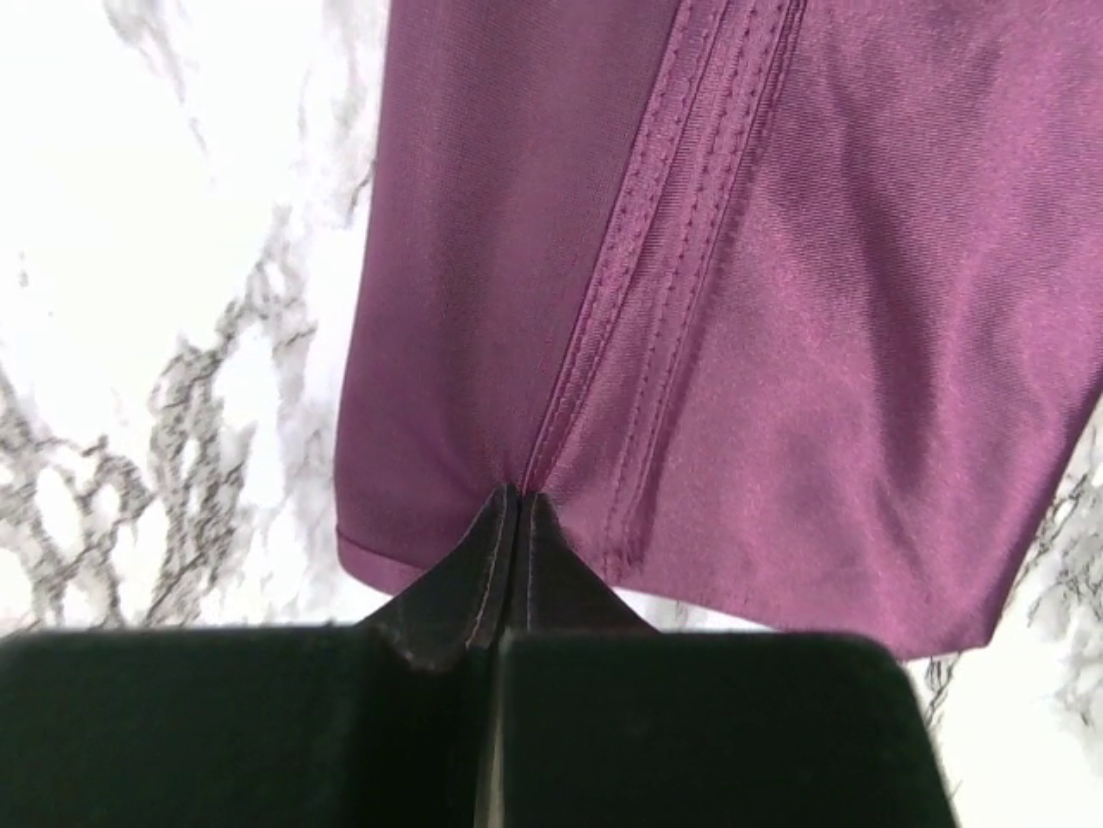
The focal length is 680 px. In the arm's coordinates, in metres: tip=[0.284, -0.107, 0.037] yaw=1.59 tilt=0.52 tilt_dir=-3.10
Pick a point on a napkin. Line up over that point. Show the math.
Napkin: at (828, 345)
Where the gripper would land: (531, 471)
Offset right in the image ≈ 0.070 m
Offset up in the image ≈ 0.032 m
Image right, in the arm's axes = (cos(yaw), sin(yaw)) = (cos(1.59), sin(1.59)) = (-0.019, 1.000)
Image up, in the arm's axes = (-sin(yaw), cos(yaw)) = (-1.000, -0.019)
Move = offset right × image right + offset up × image up = 0.070 × (-0.019, 1.000) + 0.032 × (-1.000, -0.019) = (-0.033, 0.069) m
Goal = tip + move = (0.284, -0.107) + (-0.033, 0.069) = (0.251, -0.038) m
Length of the move = √((-0.033)² + 0.069²) = 0.076 m
Lined up already (within 0.02 m)? 0.076 ≥ 0.02, so no
